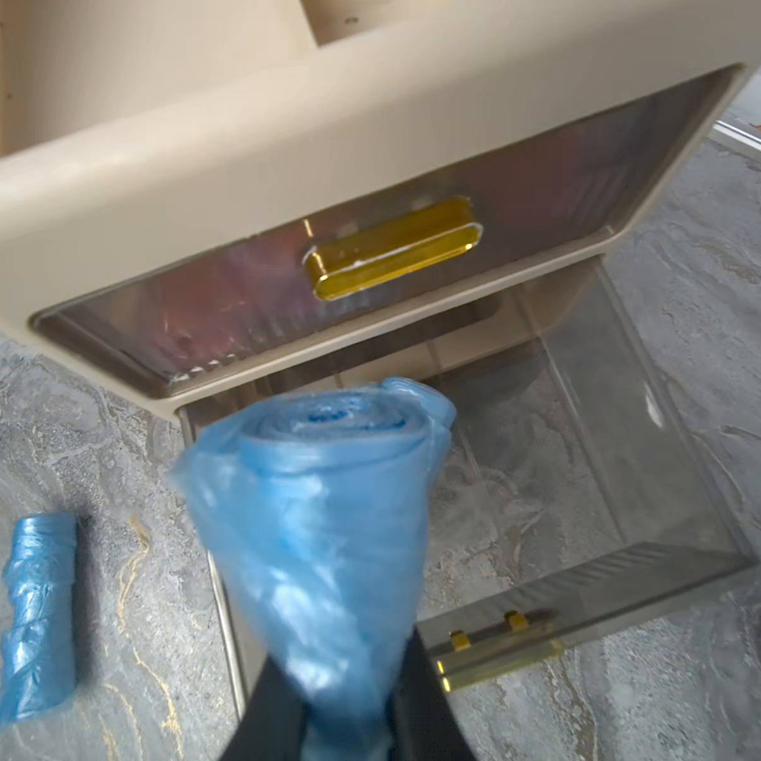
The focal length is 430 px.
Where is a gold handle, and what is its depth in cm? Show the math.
Pixel: (422, 239)
Edges: (311, 278), (475, 220)
Size in pixels = √((475 − 311)² + (278 − 220)²) = 174 px
True size ≈ 4.8 cm
Depth = focal length × true size / size in pixels = 430 × 4.8 / 174 = 11.9 cm
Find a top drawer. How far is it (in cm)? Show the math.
Pixel: (168, 328)
Edges: (88, 360), (682, 143)
Size in pixels = √((682 − 88)² + (360 − 143)²) = 632 px
True size ≈ 19.1 cm
Depth = focal length × true size / size in pixels = 430 × 19.1 / 632 = 13.0 cm
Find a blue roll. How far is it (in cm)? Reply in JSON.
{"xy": [37, 643], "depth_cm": 25.9}
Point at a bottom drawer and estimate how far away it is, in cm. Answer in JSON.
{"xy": [582, 532], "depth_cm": 27.7}
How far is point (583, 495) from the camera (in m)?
0.285
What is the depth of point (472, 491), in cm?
29.3
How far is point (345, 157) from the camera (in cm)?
9.3
